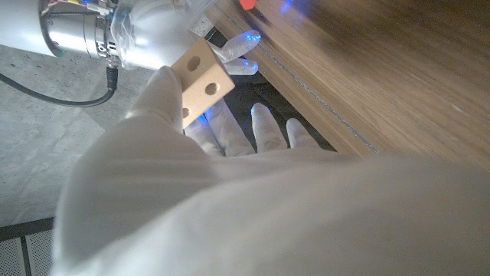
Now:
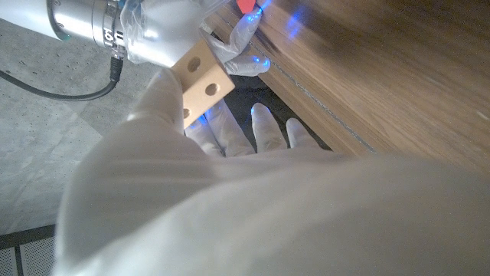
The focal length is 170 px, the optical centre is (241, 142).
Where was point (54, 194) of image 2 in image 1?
[58, 186]
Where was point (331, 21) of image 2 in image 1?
[328, 21]
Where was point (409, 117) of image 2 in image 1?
[397, 110]
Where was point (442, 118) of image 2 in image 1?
[424, 111]
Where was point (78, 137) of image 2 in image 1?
[81, 131]
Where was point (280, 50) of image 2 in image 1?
[280, 47]
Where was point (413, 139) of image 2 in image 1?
[401, 131]
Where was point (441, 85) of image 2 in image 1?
[422, 81]
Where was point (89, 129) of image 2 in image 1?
[91, 123]
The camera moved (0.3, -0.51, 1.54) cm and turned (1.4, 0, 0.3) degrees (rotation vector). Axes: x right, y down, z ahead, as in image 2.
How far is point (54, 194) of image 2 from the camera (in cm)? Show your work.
Match in image 1: (58, 186)
Lens distortion: small
Corrected for the turn = (58, 186) rotated by (-1.4, 0, -0.3) degrees = (57, 191)
Parallax in x = 57 − 54 = 3 px, too small to triangulate
Depth by eye ≈ 99.5 cm
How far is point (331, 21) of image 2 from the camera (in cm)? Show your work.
Match in image 1: (328, 21)
Lens distortion: small, but non-square pixels can throw off triangulation
Depth by eye ≈ 14.9 cm
